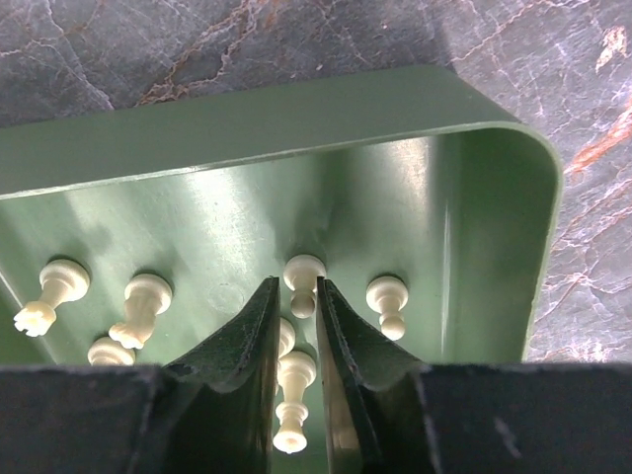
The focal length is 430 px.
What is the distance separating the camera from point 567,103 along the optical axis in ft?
0.423

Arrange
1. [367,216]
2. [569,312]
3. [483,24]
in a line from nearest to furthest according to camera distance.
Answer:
[483,24] < [367,216] < [569,312]

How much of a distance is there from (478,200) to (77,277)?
14.3 centimetres

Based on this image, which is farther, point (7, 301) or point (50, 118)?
point (7, 301)

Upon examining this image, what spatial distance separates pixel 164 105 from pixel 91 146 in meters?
0.034

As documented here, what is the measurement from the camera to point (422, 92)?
0.305 feet

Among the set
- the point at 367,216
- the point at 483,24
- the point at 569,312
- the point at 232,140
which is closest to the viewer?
the point at 232,140

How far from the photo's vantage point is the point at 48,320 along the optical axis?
0.143 metres

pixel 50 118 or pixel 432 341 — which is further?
pixel 432 341

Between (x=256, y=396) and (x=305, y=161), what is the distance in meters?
0.087

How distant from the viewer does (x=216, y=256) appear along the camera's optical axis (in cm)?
15.8

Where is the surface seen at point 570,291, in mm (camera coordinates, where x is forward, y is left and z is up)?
(168, -99, -21)

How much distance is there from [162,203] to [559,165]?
119 millimetres

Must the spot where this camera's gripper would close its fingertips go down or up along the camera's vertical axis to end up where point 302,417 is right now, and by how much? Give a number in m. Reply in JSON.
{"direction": "down", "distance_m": 0.053}

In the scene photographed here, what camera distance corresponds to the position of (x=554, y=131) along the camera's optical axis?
13.4 cm

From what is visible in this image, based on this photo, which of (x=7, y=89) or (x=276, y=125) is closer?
(x=276, y=125)

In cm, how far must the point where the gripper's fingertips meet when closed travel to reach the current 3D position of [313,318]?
3.0

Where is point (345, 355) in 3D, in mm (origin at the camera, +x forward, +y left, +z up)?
(81, -5, -23)

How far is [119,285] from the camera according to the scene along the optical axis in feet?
0.544

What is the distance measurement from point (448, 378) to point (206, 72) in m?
0.116

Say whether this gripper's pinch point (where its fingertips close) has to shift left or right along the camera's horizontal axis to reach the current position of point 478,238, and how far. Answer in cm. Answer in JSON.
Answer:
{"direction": "right", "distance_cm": 5.5}

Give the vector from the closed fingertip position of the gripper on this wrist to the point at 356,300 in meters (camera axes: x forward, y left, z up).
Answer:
(0.020, -0.023, -0.007)

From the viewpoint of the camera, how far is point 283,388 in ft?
0.579

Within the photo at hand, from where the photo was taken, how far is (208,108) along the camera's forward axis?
4.31 inches

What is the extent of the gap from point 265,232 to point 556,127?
100mm

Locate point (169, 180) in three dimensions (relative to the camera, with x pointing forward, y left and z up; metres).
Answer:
(0.141, 0.049, 0.019)

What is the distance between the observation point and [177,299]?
17.0 centimetres
